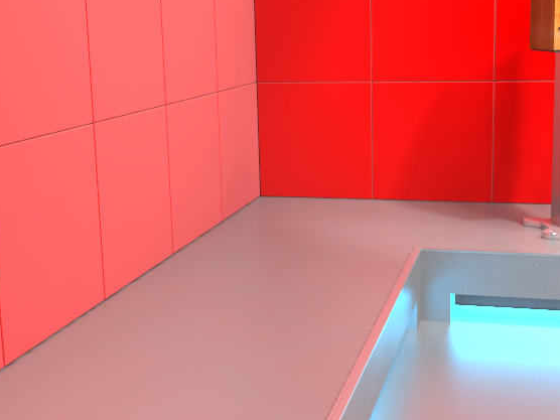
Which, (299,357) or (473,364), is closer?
(299,357)

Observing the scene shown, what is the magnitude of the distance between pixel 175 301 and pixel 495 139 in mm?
1699

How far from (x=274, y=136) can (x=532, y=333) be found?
1.48m

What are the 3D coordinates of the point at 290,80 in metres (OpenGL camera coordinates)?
(0.05, 0.55, -3.79)

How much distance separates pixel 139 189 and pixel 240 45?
1.10 m

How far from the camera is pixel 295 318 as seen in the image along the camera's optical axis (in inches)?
91.7

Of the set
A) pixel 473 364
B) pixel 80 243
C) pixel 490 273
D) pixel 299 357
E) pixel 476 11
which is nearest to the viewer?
pixel 299 357

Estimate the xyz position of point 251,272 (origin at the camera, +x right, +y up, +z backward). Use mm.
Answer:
(-88, -192, -2763)

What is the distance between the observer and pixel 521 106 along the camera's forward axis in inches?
140

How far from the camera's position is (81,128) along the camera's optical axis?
236 centimetres

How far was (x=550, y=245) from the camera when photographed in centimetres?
298

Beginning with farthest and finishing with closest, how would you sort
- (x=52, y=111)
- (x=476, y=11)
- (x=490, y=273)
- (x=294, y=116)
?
(x=294, y=116) > (x=476, y=11) > (x=490, y=273) > (x=52, y=111)

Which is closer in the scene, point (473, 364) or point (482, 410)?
point (482, 410)

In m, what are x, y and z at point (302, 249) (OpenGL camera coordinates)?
(0.08, -0.13, -3.02)

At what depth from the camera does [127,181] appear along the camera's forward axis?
8.66 feet

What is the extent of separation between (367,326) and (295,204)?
1525mm

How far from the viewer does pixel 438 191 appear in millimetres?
3718

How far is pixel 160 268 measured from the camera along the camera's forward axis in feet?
9.31

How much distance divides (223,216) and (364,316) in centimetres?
125

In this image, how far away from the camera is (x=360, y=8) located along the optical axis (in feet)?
12.0

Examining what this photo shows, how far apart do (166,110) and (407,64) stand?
1190 mm

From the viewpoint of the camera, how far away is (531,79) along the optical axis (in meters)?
3.52

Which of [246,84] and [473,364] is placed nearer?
[473,364]
